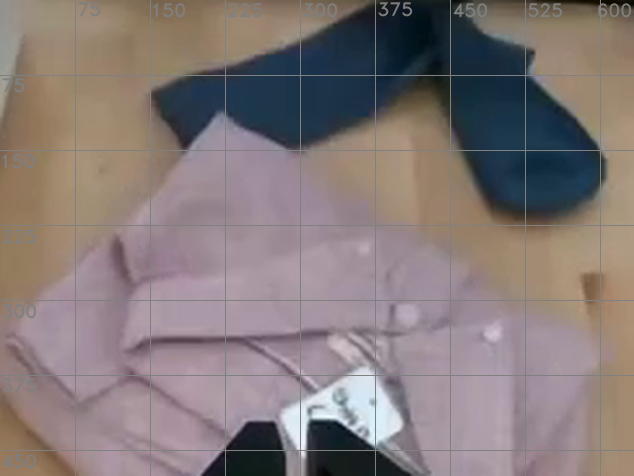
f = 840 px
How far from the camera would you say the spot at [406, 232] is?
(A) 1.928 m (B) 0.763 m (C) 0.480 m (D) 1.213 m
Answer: (C)
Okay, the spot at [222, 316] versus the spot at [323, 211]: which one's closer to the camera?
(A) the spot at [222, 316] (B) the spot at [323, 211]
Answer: (A)
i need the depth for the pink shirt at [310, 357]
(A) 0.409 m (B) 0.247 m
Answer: (A)
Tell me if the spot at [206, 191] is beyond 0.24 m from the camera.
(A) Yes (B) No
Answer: (A)
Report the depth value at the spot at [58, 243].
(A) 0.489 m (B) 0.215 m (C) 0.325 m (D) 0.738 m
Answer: (A)
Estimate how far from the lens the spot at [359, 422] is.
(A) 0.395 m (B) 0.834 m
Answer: (A)
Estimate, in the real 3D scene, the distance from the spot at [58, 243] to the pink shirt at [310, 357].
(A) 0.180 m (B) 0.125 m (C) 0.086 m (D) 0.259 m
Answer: (A)
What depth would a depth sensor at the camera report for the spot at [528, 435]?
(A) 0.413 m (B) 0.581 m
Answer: (A)
